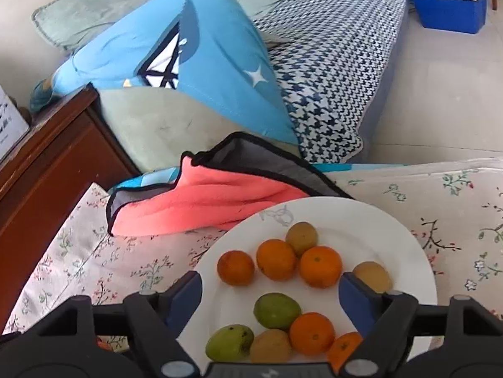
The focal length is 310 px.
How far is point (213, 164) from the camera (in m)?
0.333
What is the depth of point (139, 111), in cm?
41.8
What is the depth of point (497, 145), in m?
0.654
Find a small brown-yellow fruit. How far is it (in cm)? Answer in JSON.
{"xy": [302, 235], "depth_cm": 24.6}
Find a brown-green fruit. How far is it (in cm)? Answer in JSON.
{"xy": [230, 343], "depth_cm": 20.0}
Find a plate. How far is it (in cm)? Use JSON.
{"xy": [360, 231], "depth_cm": 24.7}
